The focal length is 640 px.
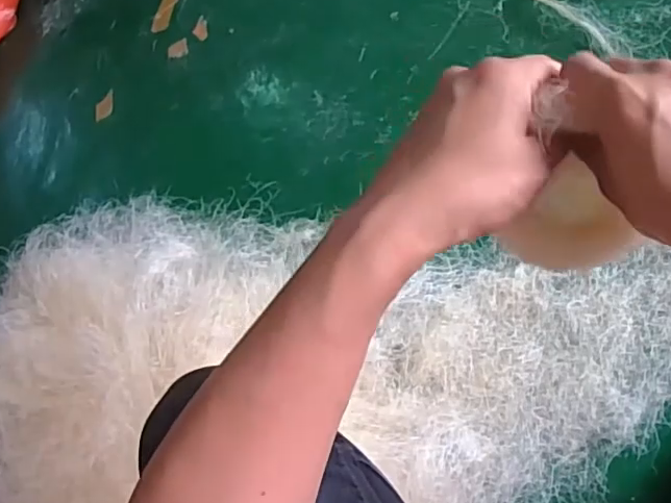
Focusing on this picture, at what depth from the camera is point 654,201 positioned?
261 mm

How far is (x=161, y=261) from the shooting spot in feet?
2.51

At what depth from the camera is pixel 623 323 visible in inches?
29.82

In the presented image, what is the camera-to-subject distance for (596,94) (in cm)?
27.6

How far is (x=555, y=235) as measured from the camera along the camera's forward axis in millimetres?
356

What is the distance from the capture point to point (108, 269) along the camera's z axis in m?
0.77

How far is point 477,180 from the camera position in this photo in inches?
11.15

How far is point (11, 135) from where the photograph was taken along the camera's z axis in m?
1.30

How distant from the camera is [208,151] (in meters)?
1.08
